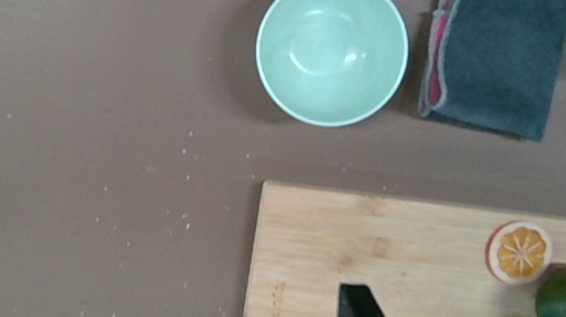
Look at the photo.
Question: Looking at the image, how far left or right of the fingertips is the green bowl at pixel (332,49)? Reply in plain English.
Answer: The left-right offset of the green bowl with respect to the end effector is 0.120 m to the right.

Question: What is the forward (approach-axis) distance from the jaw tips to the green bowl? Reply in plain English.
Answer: The fingertips would draw level with the green bowl after a forward move of 0.348 m.

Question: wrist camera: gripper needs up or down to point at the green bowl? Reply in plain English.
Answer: In the camera picture, the vertical way to aim at the green bowl is up.

